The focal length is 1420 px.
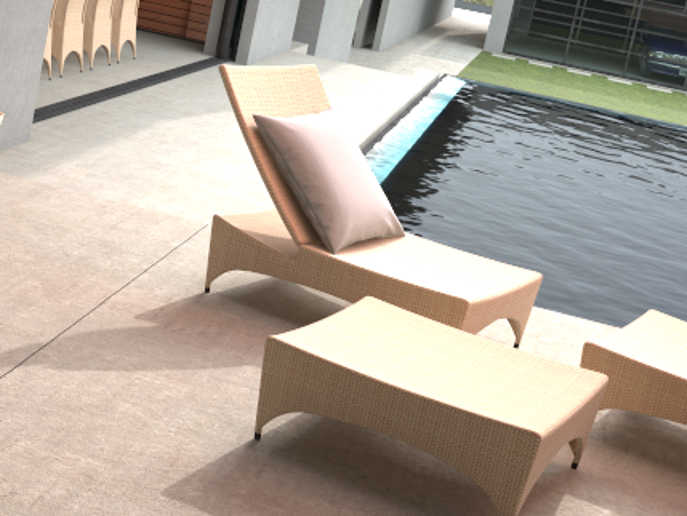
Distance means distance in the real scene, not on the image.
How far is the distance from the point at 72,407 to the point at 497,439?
113 cm

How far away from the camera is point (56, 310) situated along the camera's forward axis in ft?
15.1

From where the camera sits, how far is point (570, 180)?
453 inches

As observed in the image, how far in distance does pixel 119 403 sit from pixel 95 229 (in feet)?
6.07

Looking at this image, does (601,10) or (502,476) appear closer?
(502,476)

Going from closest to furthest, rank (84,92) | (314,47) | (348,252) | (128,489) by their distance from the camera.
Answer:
(128,489)
(348,252)
(84,92)
(314,47)

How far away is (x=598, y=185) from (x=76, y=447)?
27.8 feet

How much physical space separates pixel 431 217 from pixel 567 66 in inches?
894

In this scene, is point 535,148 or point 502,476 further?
point 535,148

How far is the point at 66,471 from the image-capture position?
3.45 metres

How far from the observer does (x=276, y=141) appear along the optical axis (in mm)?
5047

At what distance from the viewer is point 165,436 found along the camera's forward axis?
3.81m

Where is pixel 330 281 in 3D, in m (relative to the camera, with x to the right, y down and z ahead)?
(-0.05, 0.08, 4.94)

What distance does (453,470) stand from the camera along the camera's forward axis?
160 inches

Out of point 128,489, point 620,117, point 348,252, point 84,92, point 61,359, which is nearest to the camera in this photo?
point 128,489

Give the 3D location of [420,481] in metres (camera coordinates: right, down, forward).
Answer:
(0.20, 0.60, 3.93)

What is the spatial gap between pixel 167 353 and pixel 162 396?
0.38 metres

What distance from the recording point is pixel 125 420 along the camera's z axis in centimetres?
385

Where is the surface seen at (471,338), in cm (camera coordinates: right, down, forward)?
(38, 24, 434)

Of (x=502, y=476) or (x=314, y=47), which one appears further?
(x=314, y=47)

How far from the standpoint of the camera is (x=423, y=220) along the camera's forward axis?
8.80 metres

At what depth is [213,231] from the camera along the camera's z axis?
513cm

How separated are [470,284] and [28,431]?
1.90m
